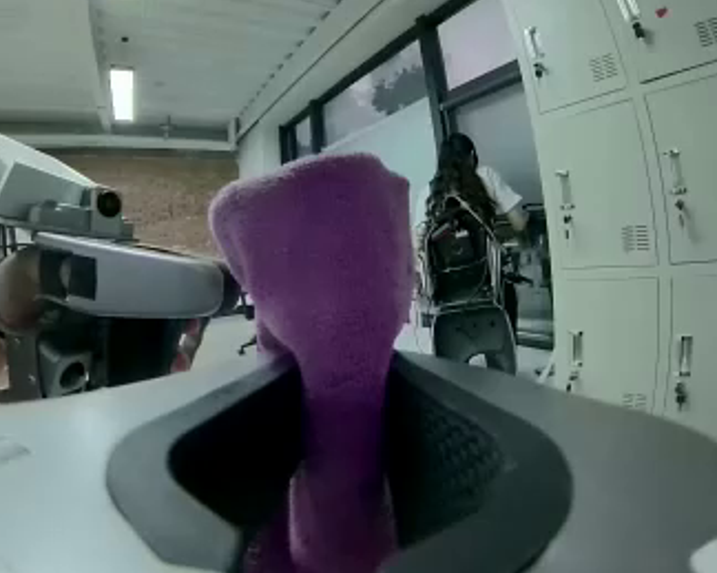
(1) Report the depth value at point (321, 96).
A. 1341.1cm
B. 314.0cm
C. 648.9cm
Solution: B.
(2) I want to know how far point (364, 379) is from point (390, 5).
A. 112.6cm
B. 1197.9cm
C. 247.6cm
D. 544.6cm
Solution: C.
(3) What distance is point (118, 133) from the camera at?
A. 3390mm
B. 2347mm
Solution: A.
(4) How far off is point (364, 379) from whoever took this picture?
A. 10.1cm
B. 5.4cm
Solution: A.
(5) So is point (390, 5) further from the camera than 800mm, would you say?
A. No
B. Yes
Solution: B.
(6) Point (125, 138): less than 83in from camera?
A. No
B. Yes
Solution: A.
